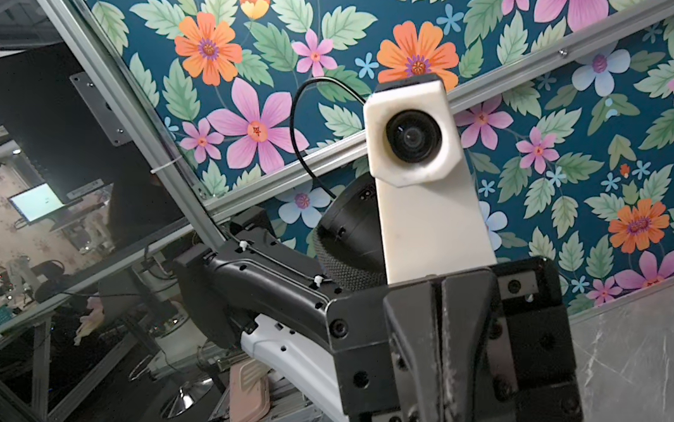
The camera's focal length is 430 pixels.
Find the depth of the spot at x=107, y=26. I need it in inches.
=> 27.6
Is the spot at x=595, y=12 nearer to the camera than the spot at x=561, y=235, or the other way round?
=> spot at x=595, y=12
Depth reading at the spot at x=654, y=303 in inches?
=> 21.8
Which object has the greater depth, the spot at x=592, y=46 or the spot at x=224, y=148?
=> spot at x=224, y=148
What distance separates the spot at x=572, y=298 from the camera in inches?
=> 27.2
Measure how far the spot at x=572, y=298 and the spot at x=595, y=12 are from each other. I need it in inches.
=> 17.6
Estimate how far the spot at x=592, y=46 lies from the spot at x=561, y=235 in the physical scene. I need it in inches.
=> 11.3
